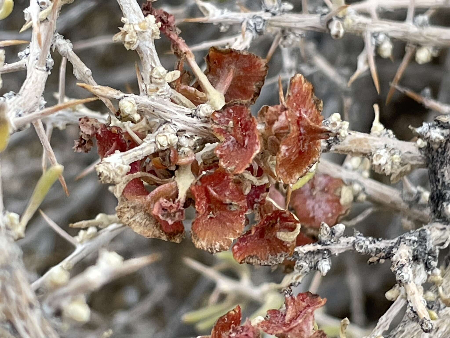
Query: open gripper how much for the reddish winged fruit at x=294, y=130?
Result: 0.9 centimetres.
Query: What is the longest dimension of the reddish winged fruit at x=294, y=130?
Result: 1.4 centimetres.
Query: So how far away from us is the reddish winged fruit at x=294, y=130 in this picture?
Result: 8.9 centimetres.
